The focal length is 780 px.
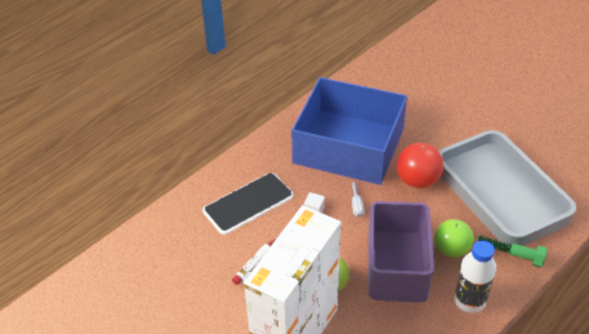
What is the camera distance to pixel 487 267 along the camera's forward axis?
116.0 centimetres

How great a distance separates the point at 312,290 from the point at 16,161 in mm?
1593

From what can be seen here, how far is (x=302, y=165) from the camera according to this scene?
1.458 meters

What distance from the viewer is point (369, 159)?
1385mm

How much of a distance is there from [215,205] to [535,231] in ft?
1.774

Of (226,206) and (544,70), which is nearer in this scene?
(226,206)

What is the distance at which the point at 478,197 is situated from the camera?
1.392 meters

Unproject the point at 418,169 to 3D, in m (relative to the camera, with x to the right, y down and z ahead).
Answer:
(0.212, 0.005, 1.363)

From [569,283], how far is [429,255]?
38.54 inches

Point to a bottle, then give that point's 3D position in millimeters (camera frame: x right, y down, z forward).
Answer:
(476, 277), at (267, 164, 1166)

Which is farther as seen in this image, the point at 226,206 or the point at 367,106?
the point at 367,106

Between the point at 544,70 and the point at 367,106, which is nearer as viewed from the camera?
the point at 367,106

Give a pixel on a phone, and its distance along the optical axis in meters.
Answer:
(248, 203), 1.385 meters

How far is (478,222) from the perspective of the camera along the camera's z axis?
1.357m

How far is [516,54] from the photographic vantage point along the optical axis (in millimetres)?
1671

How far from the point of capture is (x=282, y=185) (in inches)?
55.68

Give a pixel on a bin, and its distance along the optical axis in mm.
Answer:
(351, 124), 1530 mm

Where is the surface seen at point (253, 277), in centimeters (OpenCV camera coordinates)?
(-5.4, 14.5, 101.6)

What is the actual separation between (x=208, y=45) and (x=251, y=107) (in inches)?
13.10

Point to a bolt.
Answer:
(520,250)

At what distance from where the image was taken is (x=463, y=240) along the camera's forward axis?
1.268 m
